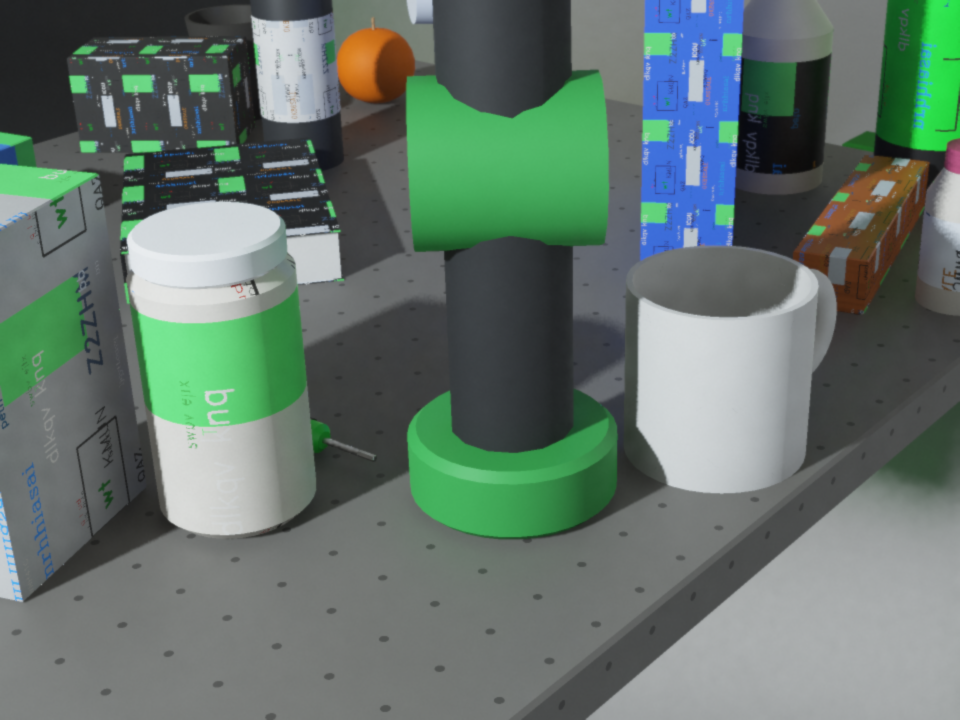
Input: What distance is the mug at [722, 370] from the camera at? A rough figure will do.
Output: roughly 26 inches
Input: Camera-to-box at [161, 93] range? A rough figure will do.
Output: roughly 45 inches
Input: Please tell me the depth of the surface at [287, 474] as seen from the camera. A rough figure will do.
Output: roughly 26 inches
